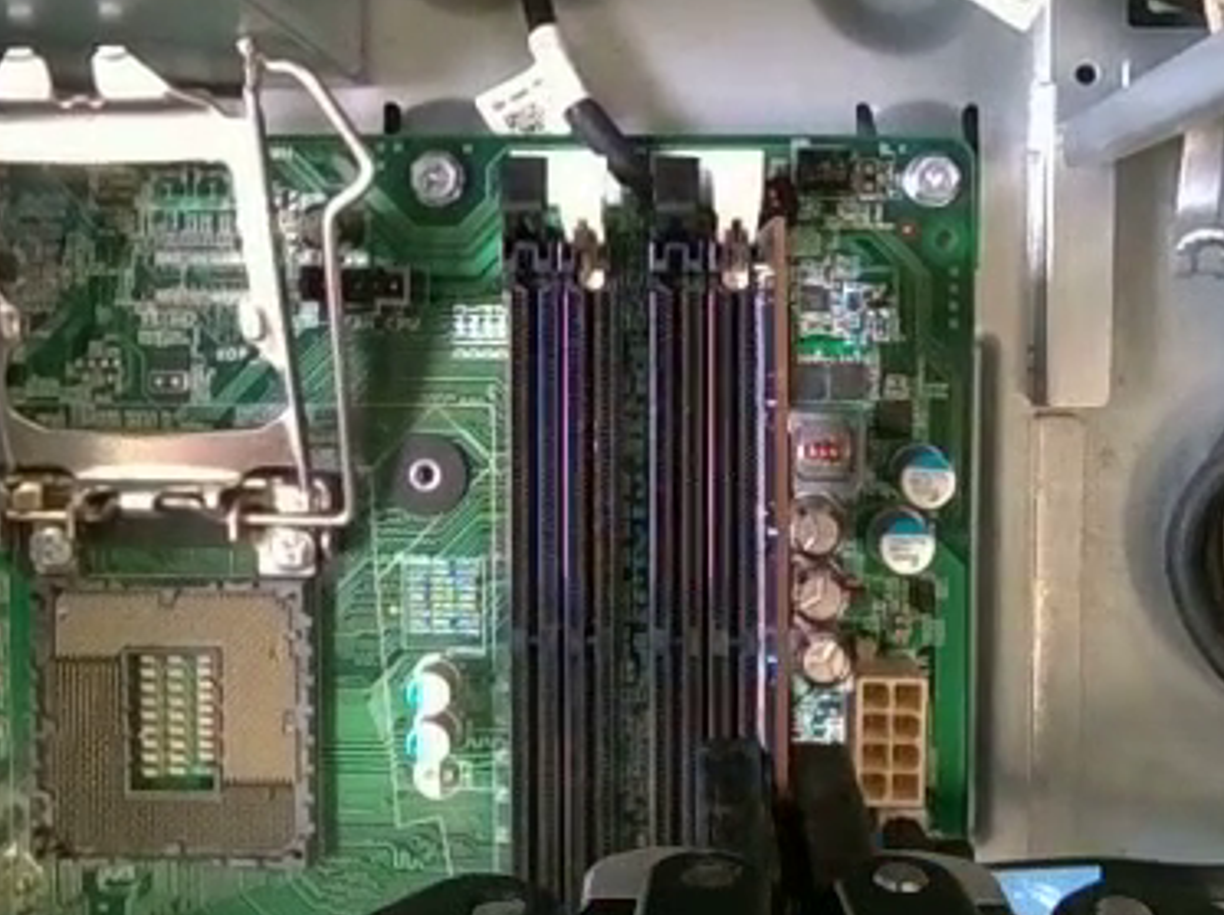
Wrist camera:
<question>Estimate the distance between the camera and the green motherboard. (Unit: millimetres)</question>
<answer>191</answer>
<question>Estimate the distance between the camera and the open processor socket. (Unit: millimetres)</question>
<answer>192</answer>
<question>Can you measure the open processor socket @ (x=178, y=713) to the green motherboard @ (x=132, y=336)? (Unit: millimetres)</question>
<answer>57</answer>
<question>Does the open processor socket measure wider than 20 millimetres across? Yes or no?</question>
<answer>Yes.</answer>
